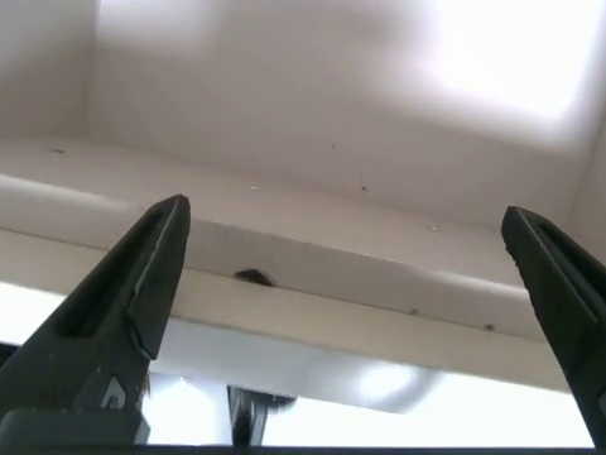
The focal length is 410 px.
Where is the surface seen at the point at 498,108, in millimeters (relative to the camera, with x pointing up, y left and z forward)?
(79, -130, 268)

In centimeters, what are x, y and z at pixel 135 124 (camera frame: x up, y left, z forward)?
(6.7, 10.9, 27.3)

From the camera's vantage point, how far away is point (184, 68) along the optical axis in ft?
0.878

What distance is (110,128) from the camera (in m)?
0.273

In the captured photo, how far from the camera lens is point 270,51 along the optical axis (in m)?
0.267

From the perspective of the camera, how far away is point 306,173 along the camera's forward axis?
0.918 ft

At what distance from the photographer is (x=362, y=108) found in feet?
0.891

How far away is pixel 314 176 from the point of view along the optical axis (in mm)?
280

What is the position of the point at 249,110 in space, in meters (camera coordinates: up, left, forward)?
(0.077, 0.035, 0.274)

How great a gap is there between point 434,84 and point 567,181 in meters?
0.113

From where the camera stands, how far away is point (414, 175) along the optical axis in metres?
0.276

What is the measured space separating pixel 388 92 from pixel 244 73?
95mm

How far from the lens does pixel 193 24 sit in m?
0.264

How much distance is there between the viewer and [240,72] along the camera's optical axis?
0.884 ft

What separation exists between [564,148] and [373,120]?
13.0 centimetres

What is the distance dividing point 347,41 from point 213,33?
0.281 feet

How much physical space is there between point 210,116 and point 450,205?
0.172m

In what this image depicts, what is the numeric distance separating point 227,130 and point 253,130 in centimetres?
1.7
